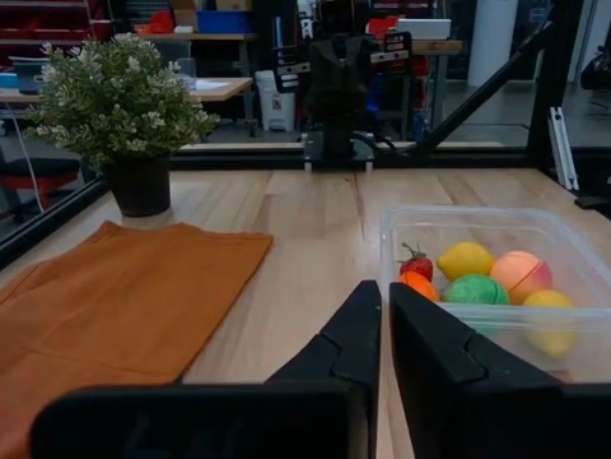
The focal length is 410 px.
Q1. is the point at (195, 306) behind the point at (425, 84) depth-wise
A1. No.

Q2. is the point at (526, 343) behind the point at (154, 109) depth-wise
A2. No.

Q3. is the point at (477, 335) behind the point at (70, 247) depth-wise
A3. No.

Q4. From the camera, how far is the point at (74, 402)? Tell me briefly.
A4. The z-distance from the camera to the point at (74, 402) is 3.7 centimetres.

Q5. Find the distance between the point at (70, 247) and the point at (74, 402). Tell me briefly.
A5. The Euclidean distance from the point at (70, 247) to the point at (74, 402) measures 54.2 centimetres.

